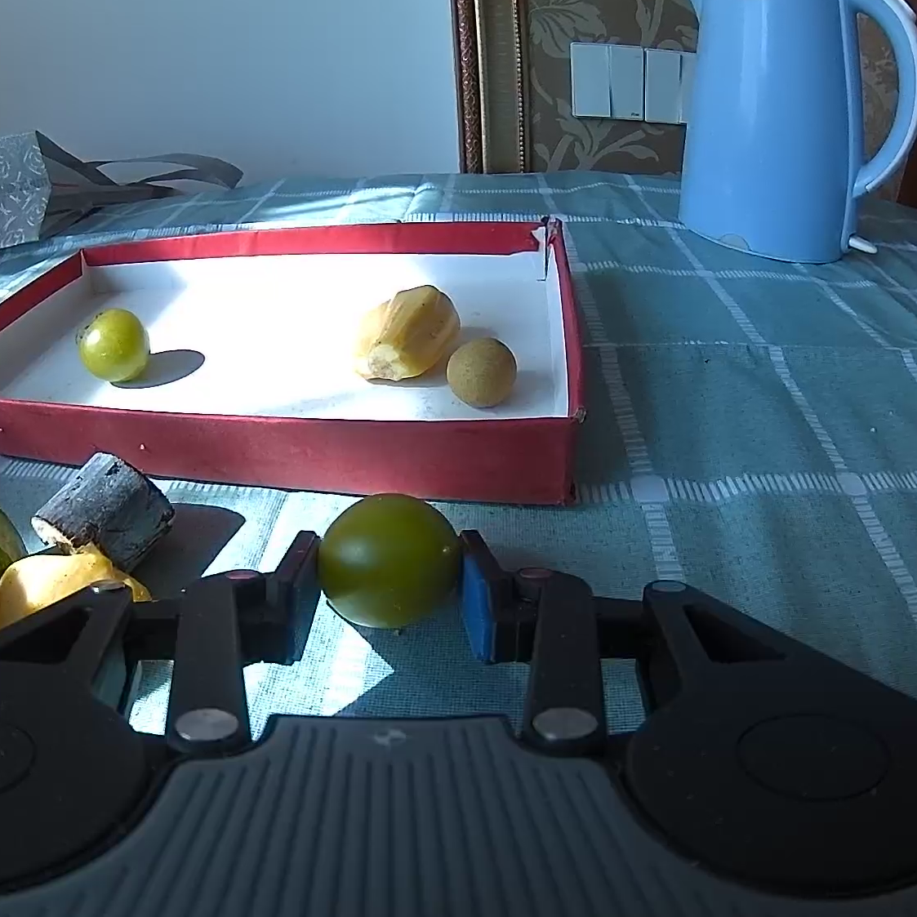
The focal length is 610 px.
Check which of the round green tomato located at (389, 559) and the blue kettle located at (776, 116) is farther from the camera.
blue kettle
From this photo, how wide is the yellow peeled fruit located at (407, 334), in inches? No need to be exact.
2
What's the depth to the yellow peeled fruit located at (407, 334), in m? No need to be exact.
0.25
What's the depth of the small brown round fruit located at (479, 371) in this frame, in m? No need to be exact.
0.23
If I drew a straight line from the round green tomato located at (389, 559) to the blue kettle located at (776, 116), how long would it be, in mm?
425
